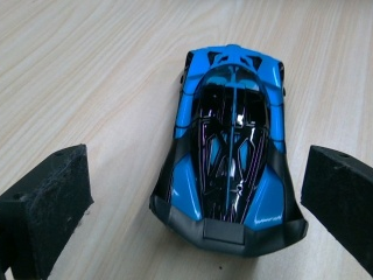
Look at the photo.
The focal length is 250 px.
- Which lies at the greater depth: the blue toy car at (230, 152) or pixel (40, 247)?
= blue toy car at (230, 152)
- If you stretched a string from the pale wooden tabletop at (43, 70) straight to the blue toy car at (230, 152), how long would it be in m? Digits only.
= 0.170
- What's the range from the camera to the pale wooden tabletop at (43, 70) in m? Digits only.
= 0.201
- Is the distance from the camera to pixel (50, 45) smaller than the distance from the camera to pixel (98, 208)?
= no
